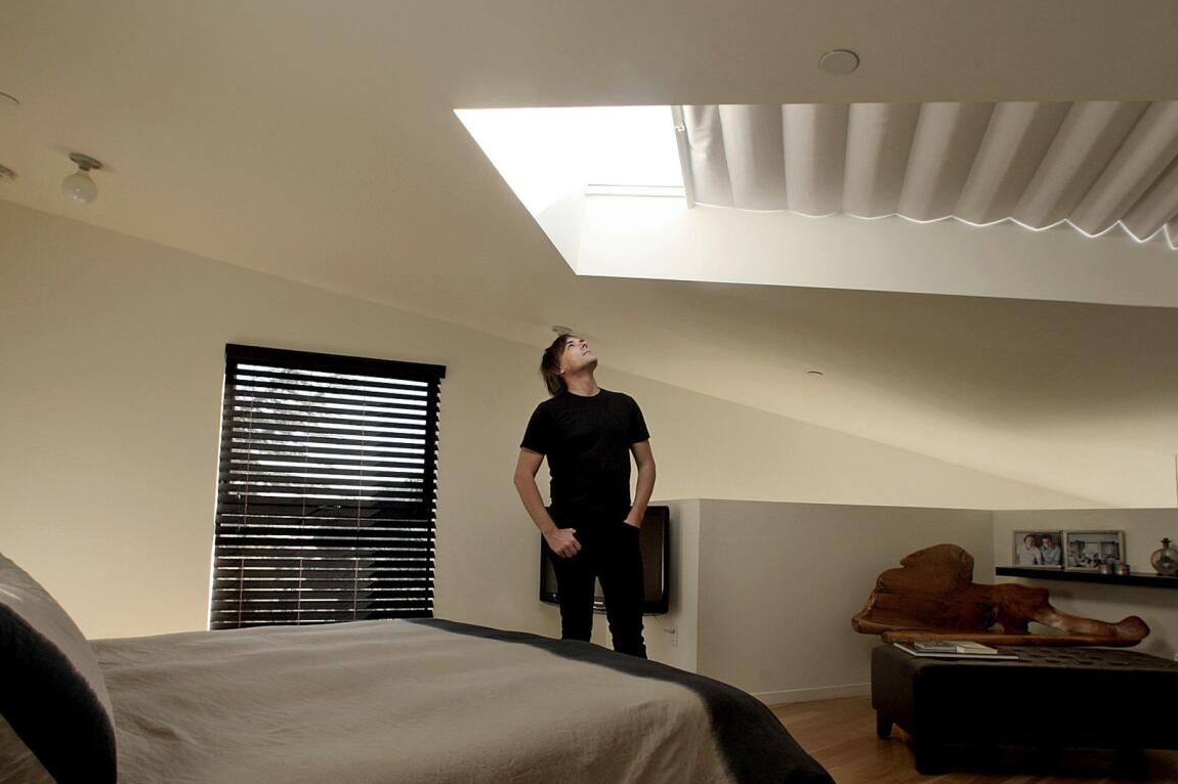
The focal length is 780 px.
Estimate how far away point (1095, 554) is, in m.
3.86
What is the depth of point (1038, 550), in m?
4.09
